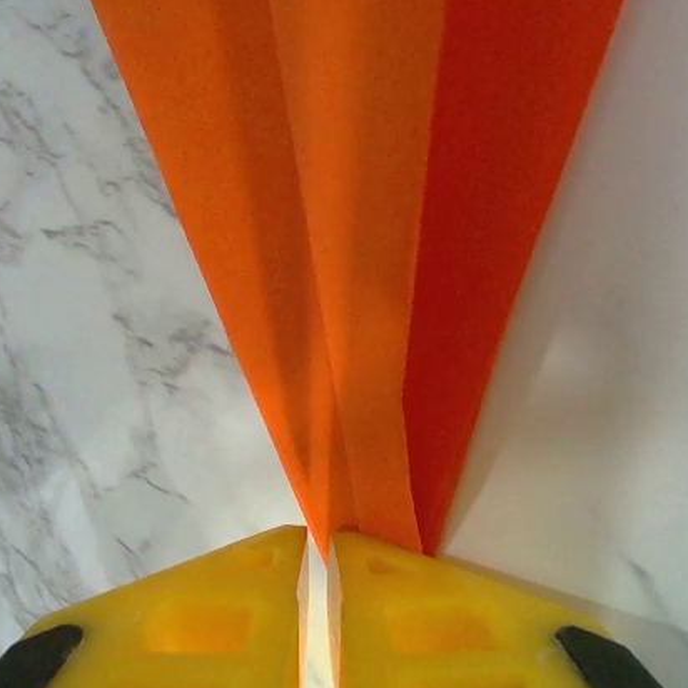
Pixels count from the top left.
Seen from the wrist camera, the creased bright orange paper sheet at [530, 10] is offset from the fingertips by 2 cm right.
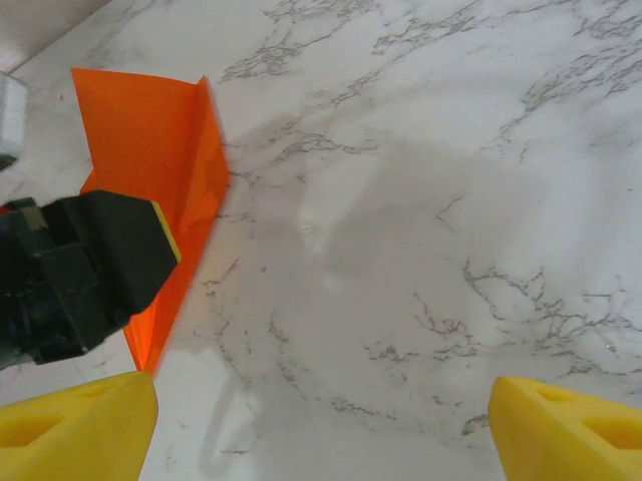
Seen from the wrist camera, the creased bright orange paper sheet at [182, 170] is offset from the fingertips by 9 cm left.
